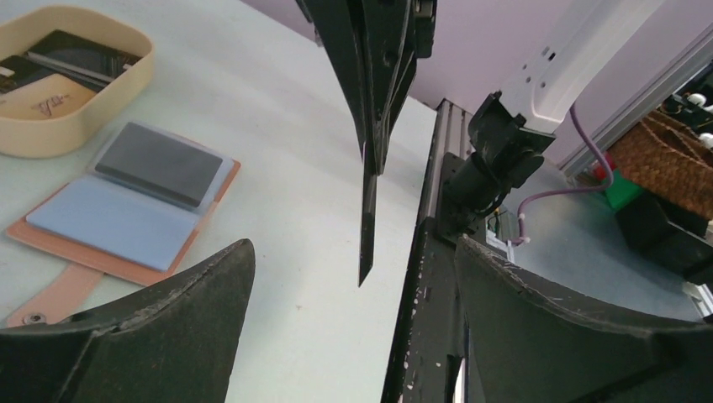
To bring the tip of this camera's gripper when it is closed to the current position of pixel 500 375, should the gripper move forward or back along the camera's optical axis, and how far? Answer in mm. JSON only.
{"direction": "back", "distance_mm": 47}

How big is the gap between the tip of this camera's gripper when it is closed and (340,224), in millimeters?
234

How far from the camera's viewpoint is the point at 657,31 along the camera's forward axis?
1.910 feet

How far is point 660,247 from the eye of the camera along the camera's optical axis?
2.003 feet

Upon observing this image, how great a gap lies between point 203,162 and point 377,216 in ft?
0.630

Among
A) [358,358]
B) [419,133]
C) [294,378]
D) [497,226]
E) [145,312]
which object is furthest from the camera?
[419,133]

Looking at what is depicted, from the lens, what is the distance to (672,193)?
0.619m

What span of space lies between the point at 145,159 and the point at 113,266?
10.0 cm

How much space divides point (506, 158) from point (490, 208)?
8.7 cm

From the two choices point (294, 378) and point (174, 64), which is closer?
point (294, 378)

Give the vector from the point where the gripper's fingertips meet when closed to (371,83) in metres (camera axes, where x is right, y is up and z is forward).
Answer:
(0.009, 0.084, 0.050)

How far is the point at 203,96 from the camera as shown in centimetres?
42.6

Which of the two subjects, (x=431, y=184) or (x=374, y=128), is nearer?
(x=374, y=128)

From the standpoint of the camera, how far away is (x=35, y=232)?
24.0cm

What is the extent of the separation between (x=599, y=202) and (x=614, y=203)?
1.00 inches

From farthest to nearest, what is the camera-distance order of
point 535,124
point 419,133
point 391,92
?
point 419,133 > point 535,124 > point 391,92

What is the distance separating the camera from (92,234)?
254mm

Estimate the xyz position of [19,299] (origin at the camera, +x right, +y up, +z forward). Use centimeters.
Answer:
(-21.1, -6.0, 22.3)

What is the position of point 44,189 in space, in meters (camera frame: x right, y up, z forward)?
(-0.241, 0.010, 0.274)

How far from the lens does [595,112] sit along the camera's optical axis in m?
0.679

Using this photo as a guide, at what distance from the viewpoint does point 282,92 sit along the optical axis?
50.3 centimetres

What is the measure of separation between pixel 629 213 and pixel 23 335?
0.825m

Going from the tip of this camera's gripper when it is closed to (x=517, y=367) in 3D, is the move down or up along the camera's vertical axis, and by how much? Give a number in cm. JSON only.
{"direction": "down", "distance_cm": 2.4}

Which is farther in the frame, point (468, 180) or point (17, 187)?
point (468, 180)

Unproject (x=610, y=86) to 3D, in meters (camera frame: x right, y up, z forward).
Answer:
(0.455, 0.210, 0.646)

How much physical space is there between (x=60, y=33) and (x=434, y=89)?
59.3 centimetres

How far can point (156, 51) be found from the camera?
446 mm
